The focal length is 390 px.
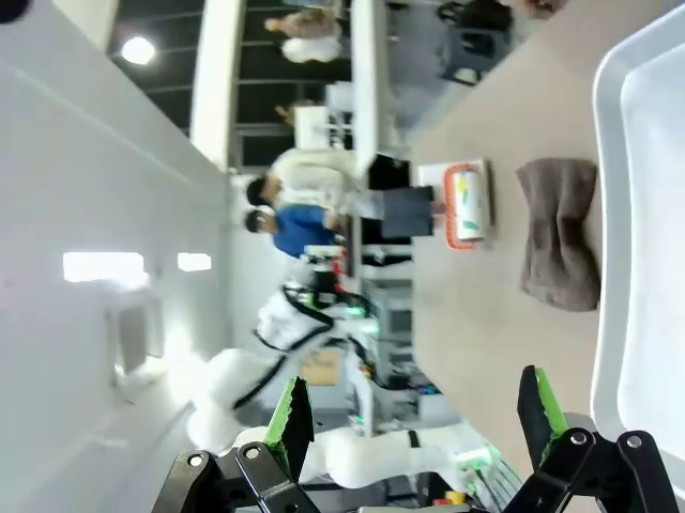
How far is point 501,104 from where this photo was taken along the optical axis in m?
0.503

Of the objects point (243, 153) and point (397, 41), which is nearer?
point (397, 41)

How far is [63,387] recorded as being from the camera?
1.765 meters

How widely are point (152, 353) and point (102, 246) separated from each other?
3.612 ft

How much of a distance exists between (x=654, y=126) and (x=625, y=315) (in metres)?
0.167

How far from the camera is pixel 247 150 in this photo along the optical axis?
5.689 meters

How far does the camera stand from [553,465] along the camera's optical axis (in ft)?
0.244

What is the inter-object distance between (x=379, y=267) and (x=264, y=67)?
4.305 meters

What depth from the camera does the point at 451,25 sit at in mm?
1748

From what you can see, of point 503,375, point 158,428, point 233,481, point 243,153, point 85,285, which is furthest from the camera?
point 243,153

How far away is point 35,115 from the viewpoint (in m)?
1.537

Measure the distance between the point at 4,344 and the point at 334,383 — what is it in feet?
8.183

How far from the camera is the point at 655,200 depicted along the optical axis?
0.242m

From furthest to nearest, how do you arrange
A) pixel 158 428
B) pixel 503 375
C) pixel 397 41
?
pixel 397 41, pixel 158 428, pixel 503 375

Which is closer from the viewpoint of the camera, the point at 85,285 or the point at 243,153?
the point at 85,285

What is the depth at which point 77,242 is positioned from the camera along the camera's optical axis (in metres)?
2.058

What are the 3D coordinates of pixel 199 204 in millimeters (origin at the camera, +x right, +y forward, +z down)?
(-1692, 4586, -788)

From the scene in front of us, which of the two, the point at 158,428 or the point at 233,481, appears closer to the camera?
the point at 233,481

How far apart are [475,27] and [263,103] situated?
14.524 feet

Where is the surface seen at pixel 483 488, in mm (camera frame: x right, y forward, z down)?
(338, 758, 509)

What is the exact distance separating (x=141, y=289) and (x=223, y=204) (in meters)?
2.963

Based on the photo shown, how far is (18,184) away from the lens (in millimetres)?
1469

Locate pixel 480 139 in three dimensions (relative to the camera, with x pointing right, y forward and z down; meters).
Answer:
(0.236, 0.589, -0.212)
